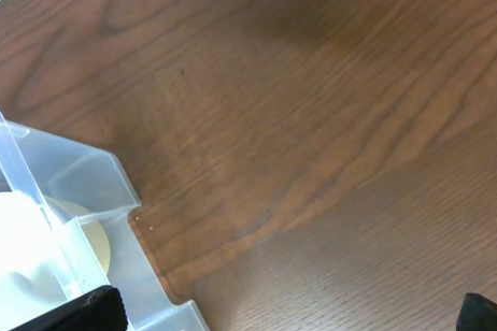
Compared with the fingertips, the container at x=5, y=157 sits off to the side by 0.170 metres left.
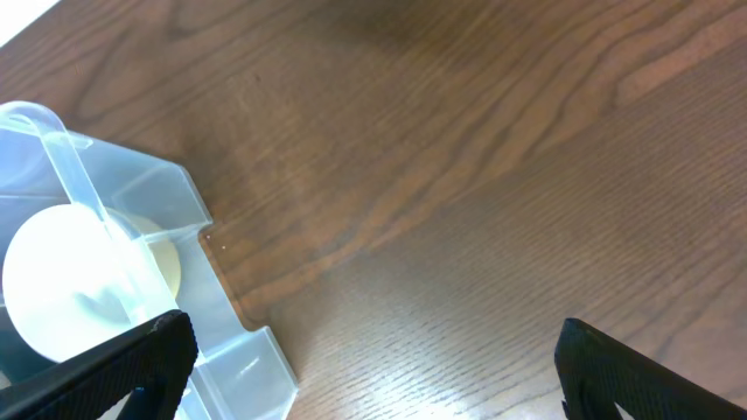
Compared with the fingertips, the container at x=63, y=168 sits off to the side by 0.172 metres left.
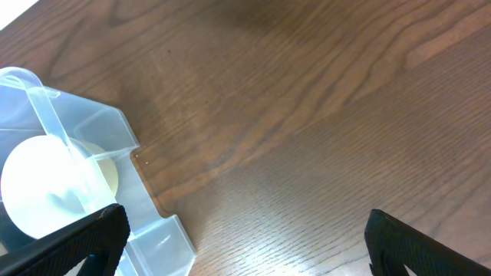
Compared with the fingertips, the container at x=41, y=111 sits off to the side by 0.171 metres left.
